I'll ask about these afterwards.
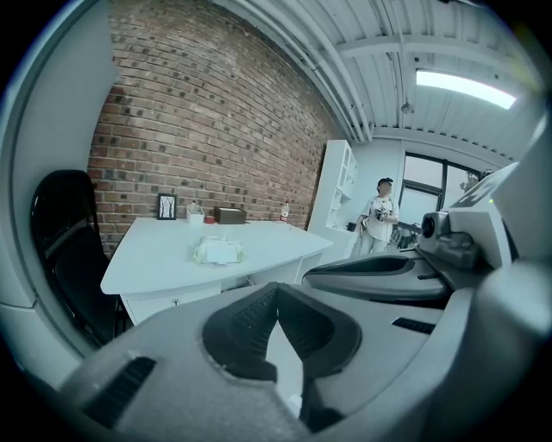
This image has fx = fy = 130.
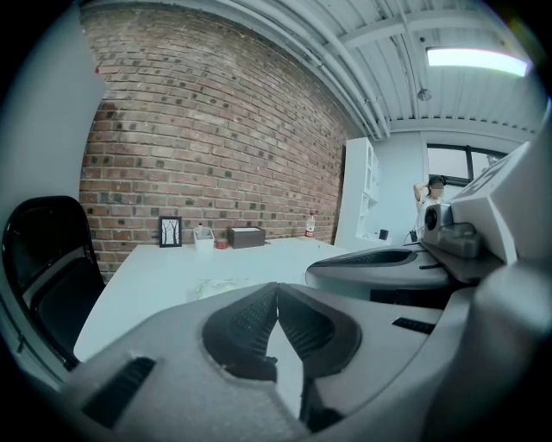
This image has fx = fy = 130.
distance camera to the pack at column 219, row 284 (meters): 0.272
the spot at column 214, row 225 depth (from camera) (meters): 0.699
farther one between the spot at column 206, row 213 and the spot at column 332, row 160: spot at column 332, row 160
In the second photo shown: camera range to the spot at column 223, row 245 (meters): 0.633
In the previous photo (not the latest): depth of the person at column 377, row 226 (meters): 1.381
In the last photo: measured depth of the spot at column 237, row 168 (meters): 0.723
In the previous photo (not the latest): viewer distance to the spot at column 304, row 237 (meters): 0.958
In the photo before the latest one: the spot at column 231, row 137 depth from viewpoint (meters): 0.790
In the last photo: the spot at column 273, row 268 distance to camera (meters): 0.526
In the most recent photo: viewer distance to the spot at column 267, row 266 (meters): 0.536
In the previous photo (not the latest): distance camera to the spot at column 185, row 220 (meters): 0.696
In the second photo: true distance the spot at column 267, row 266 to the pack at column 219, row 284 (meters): 0.284
